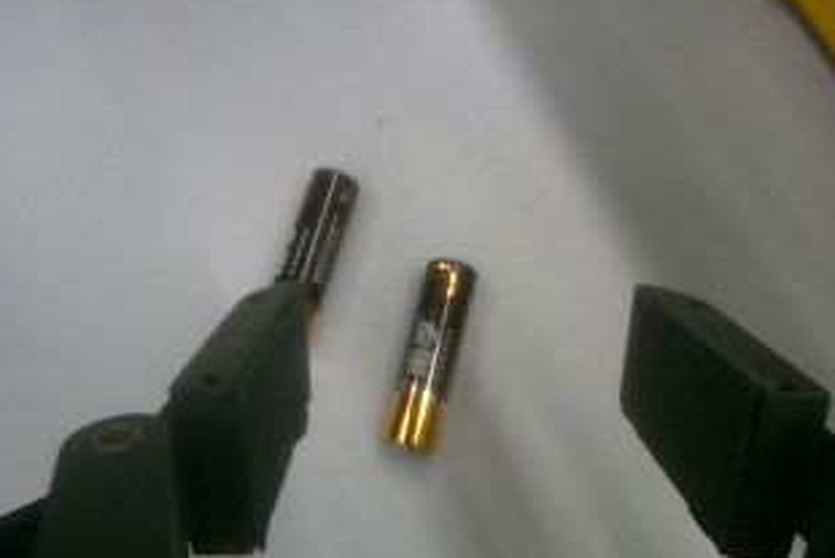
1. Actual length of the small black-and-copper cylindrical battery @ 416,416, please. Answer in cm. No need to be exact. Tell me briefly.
Around 5 centimeters long.
